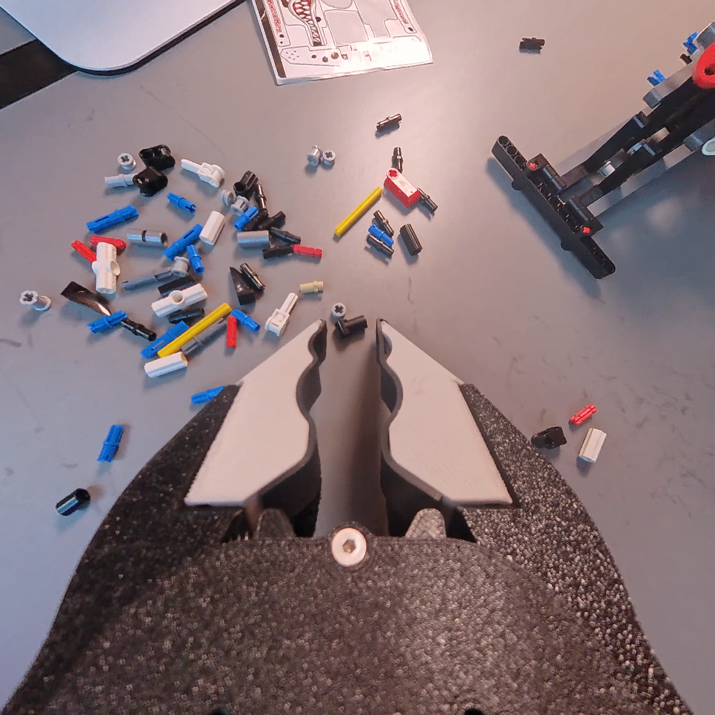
<question>Depth reading at the surface at column 105, row 248 (mm)? Just the number.</question>
<answer>147</answer>
<question>What's the range from the camera to the surface at column 75, row 275 (mm)? Just the number.</question>
<answer>150</answer>
<question>Please report the distance between the lens and the surface at column 8, row 613. Answer in mm. Just the number.</question>
<answer>119</answer>
<question>Let me know how far beyond the surface at column 470, row 523 the surface at column 604, row 314 sits along the viewing direction. Answer in mm. Just the number.</question>
<answer>115</answer>
